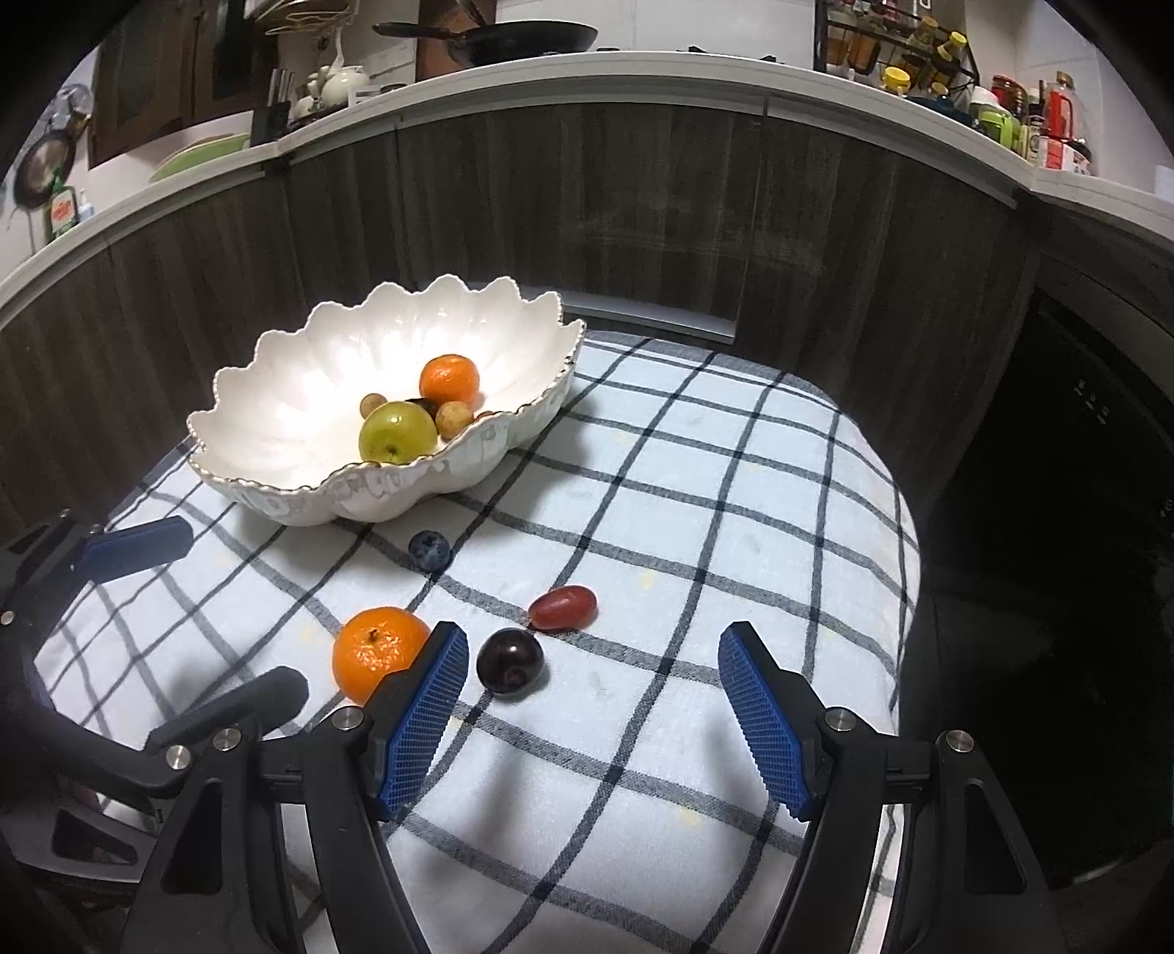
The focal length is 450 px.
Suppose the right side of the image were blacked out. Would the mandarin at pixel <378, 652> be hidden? no
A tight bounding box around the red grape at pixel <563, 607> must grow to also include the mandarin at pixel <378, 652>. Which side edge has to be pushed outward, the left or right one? left
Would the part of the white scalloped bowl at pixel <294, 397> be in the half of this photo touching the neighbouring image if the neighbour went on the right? no
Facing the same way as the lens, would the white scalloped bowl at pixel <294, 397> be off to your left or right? left
